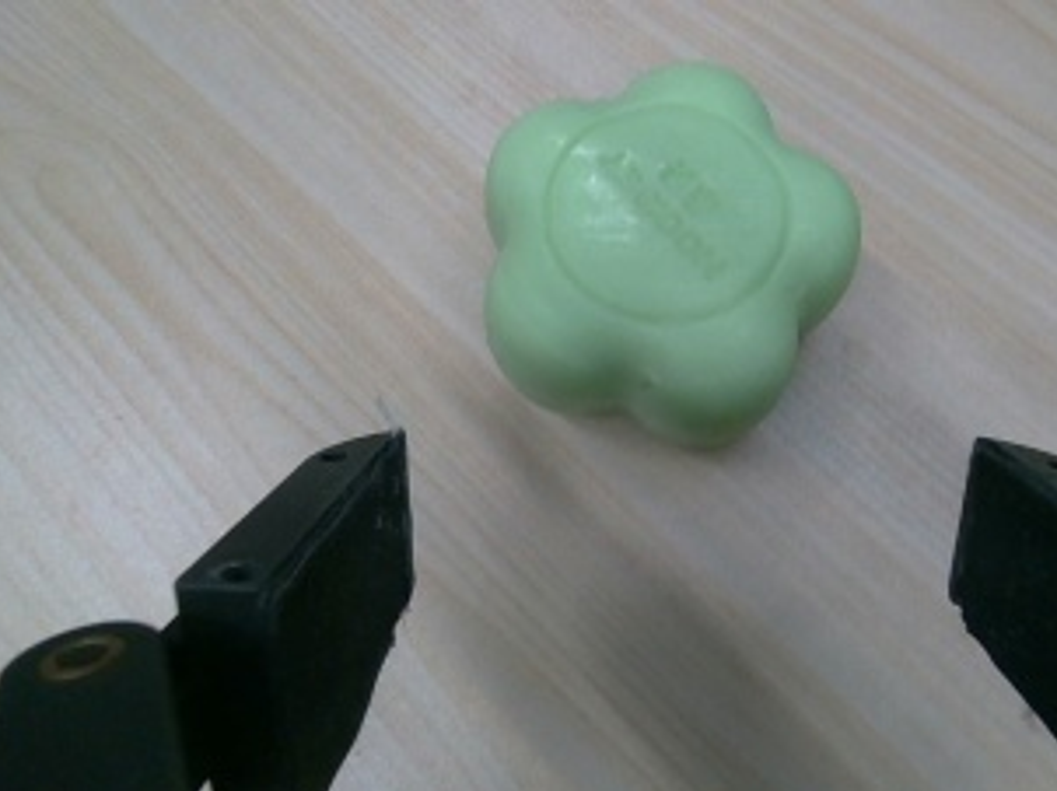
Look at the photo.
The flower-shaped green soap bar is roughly 2.4 inches across.
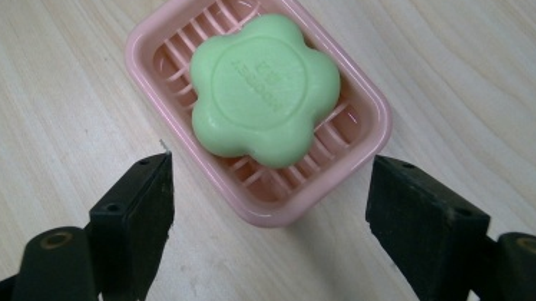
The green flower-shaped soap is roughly 2.3 inches across.
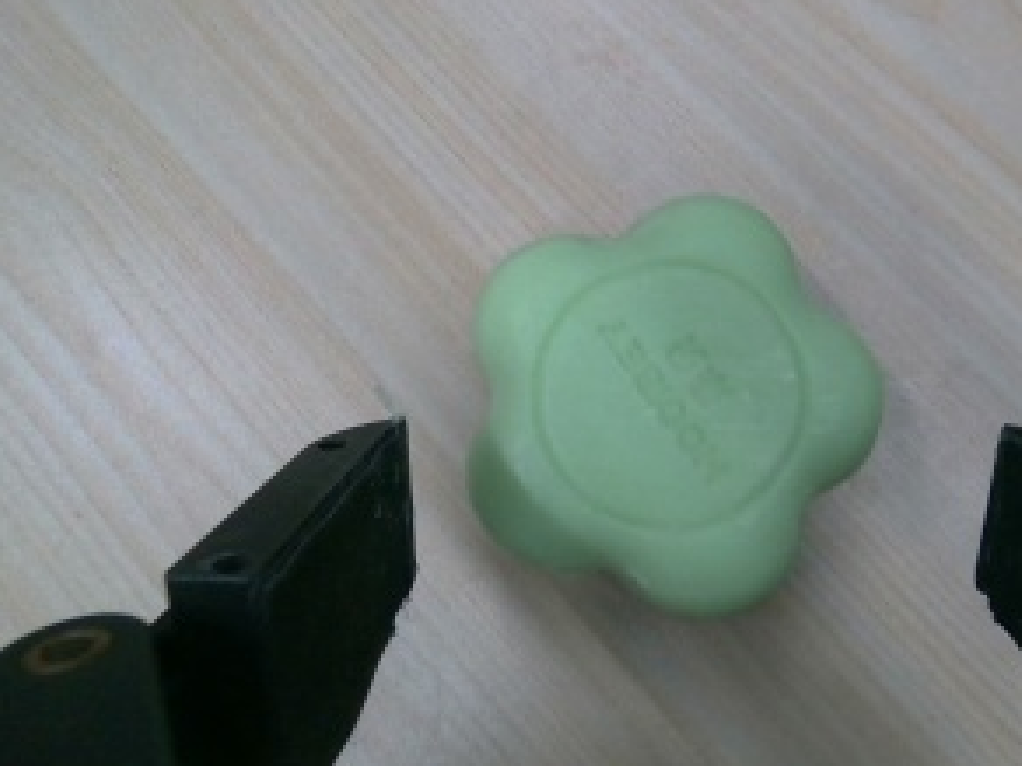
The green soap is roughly 2.4 inches across.
